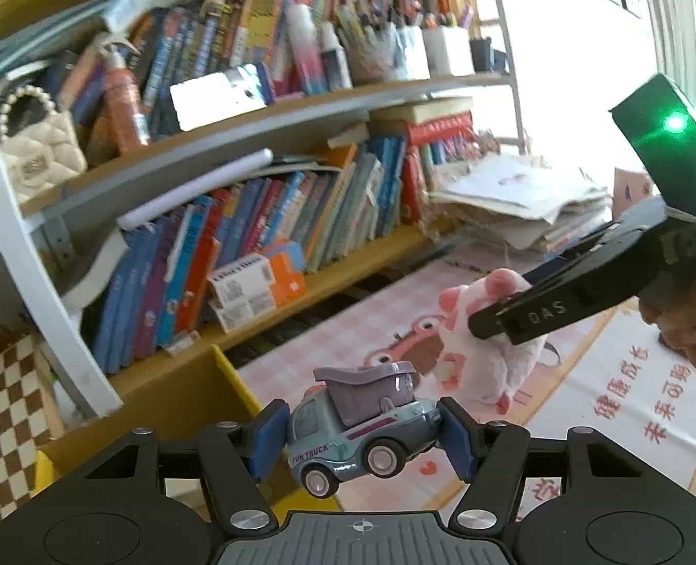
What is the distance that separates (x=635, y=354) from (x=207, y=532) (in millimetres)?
501

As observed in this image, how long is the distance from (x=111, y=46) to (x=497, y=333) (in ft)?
1.758

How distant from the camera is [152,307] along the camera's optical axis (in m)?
0.530

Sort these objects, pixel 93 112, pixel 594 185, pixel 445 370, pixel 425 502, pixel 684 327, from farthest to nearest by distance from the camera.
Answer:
pixel 594 185 → pixel 93 112 → pixel 425 502 → pixel 445 370 → pixel 684 327

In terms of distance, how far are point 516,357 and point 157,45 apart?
0.578 m

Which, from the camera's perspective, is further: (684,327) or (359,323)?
(359,323)

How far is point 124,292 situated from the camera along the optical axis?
50.4cm

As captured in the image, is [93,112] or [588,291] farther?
[93,112]

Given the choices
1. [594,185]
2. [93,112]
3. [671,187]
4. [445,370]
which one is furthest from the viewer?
[594,185]

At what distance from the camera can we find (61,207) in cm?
44.8

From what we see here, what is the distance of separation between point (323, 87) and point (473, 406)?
510 millimetres

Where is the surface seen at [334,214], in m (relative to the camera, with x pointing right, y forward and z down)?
(-0.023, 0.672, -0.119)

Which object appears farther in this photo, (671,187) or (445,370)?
(445,370)

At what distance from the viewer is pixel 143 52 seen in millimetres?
412

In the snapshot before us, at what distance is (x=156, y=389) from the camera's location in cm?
34.7

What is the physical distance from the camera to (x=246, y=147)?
713mm

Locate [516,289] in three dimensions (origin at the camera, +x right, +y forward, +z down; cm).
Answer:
(11.2, 24.1, 0.3)

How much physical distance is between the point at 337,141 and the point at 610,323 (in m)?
0.565

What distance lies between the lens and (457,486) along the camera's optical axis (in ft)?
0.996

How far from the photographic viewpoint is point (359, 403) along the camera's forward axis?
0.125 meters

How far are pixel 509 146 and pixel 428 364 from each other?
612 mm

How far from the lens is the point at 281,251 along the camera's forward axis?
1.880 ft

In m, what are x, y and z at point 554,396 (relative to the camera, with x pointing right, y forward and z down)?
(0.224, 0.363, 0.121)
